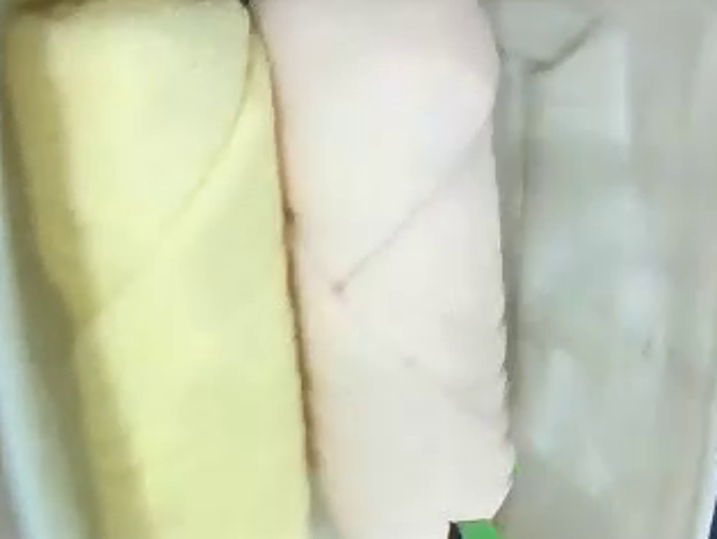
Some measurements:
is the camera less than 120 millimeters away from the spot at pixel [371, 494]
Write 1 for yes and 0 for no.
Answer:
0
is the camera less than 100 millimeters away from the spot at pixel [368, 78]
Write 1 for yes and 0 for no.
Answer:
0
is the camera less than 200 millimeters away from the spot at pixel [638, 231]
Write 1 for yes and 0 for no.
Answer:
0
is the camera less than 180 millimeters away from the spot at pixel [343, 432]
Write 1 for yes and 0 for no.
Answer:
0
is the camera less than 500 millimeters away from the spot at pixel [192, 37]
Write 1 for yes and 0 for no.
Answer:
1
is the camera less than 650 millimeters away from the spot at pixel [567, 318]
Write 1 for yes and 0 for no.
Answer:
1
